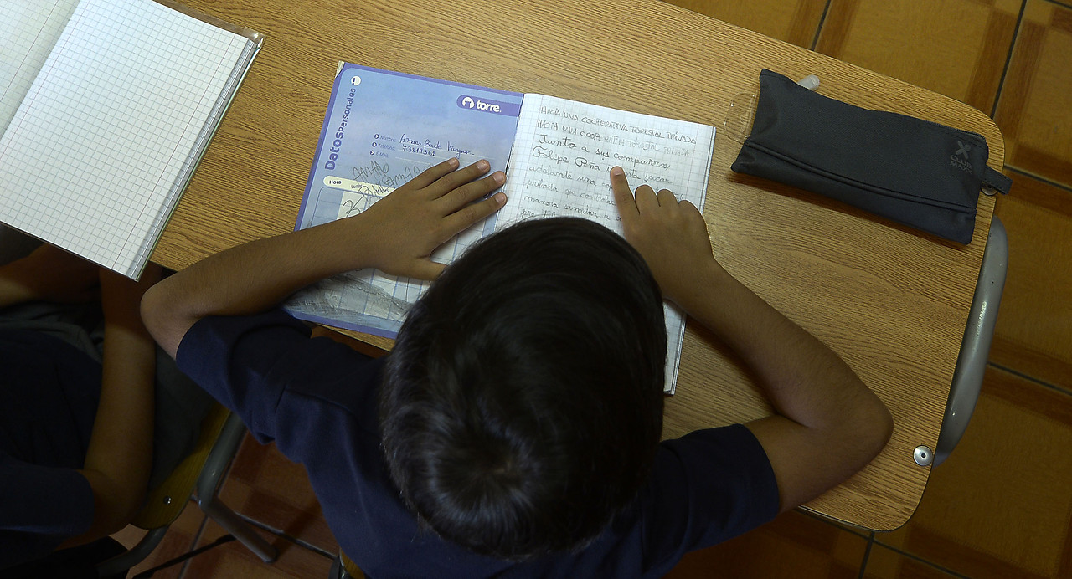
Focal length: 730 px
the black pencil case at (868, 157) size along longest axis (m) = 0.205
